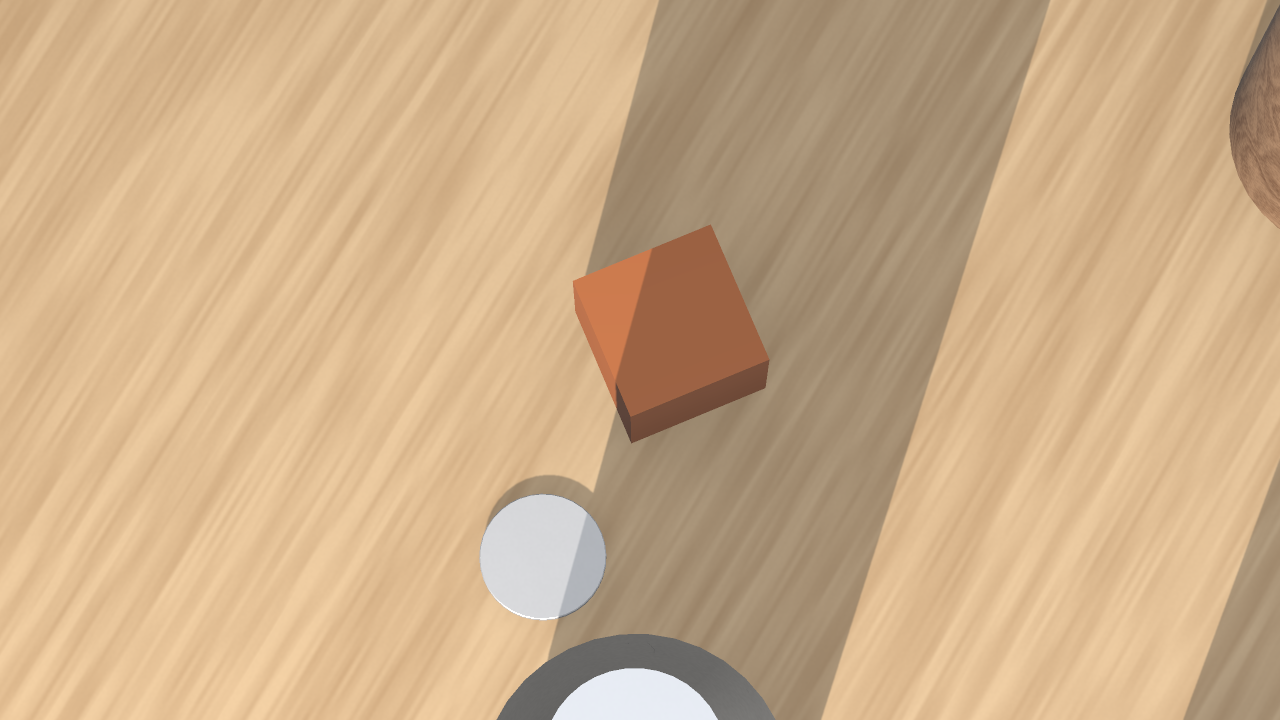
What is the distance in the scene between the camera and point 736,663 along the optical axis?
854mm

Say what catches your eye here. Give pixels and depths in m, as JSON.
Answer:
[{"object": "coin", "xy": [542, 557], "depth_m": 0.856}]

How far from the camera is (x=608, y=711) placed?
0.692m

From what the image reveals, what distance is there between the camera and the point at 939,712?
2.796 ft

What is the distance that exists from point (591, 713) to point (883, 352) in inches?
7.62

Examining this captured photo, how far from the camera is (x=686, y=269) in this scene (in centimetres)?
84.0

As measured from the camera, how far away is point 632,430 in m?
0.849

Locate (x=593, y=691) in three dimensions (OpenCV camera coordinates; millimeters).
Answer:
(-8, 54, 692)

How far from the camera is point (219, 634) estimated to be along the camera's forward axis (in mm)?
856

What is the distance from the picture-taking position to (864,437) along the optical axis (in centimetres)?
86.3

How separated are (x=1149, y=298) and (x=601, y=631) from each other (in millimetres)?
131

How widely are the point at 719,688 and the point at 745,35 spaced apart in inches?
7.69

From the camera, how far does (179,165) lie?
0.875 meters

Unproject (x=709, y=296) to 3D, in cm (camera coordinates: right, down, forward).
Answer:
(1.4, -1.3, 83.9)

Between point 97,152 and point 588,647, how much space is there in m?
0.194
